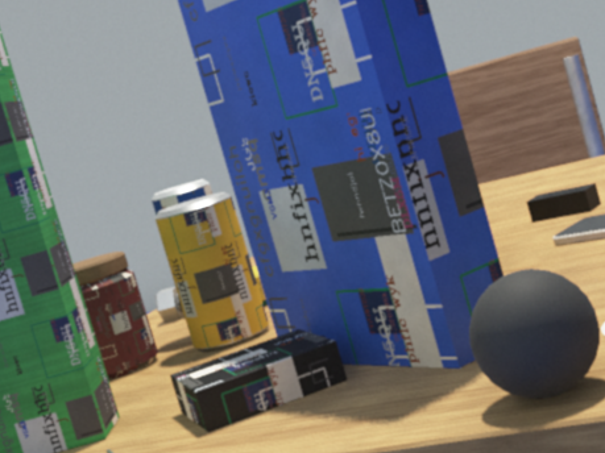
What is the true 3D distance from the can @ (x=212, y=273) to the box @ (x=347, y=146)? Round it. Tell me briefly.
Answer:
Around 0.27 m.
How far does the camera sit from the can @ (x=212, y=273)? Round it. Tell me briefly.
Answer:
Maybe 1.01 m.
what is distance of the spot at (x=50, y=304) to the camera
Round it. Tell me briefly.
Answer:
0.82 m, roughly.
